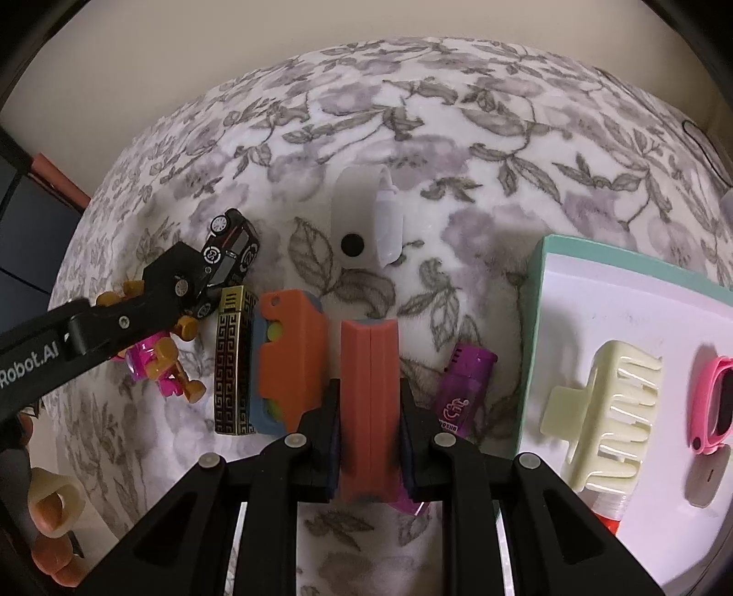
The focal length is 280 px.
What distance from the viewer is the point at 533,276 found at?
4.11 inches

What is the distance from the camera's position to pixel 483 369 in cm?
10.9

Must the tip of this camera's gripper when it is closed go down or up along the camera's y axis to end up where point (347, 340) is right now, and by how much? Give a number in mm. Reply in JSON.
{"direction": "up", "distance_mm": 27}

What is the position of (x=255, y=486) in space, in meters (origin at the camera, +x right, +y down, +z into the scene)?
(-0.027, 0.042, 0.056)

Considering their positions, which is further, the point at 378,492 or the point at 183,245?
the point at 183,245

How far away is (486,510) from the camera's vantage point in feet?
0.158

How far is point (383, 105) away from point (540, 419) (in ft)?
0.800

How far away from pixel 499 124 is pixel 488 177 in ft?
0.202

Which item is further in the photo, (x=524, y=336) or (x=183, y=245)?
(x=183, y=245)

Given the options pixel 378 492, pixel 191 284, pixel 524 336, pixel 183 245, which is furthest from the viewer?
pixel 183 245

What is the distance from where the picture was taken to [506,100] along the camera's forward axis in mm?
161

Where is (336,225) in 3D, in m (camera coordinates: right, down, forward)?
(-0.011, -0.036, 0.110)

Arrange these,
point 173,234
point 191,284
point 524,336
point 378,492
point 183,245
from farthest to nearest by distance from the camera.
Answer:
point 173,234 → point 183,245 → point 191,284 → point 524,336 → point 378,492

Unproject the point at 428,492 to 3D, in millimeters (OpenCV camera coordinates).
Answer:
(17, 48, 64)

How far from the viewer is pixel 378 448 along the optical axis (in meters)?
0.084

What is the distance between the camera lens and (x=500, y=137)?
0.151 metres

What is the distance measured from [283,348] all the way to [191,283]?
2.87 inches

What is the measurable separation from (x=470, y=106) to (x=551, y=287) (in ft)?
0.528

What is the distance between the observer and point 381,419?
0.088 m

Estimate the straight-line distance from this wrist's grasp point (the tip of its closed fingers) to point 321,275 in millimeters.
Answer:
67

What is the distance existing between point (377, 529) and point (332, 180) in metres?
0.205

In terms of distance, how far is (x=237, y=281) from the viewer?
15.8 cm

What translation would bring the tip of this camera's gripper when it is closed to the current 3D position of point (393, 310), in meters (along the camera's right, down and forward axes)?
(0.013, -0.039, 0.007)

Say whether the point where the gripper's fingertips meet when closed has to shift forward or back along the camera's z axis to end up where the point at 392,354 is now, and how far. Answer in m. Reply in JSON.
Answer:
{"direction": "back", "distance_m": 0.033}

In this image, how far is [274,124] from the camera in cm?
21.6

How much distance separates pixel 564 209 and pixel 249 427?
21.3 cm

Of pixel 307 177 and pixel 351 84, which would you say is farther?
pixel 351 84
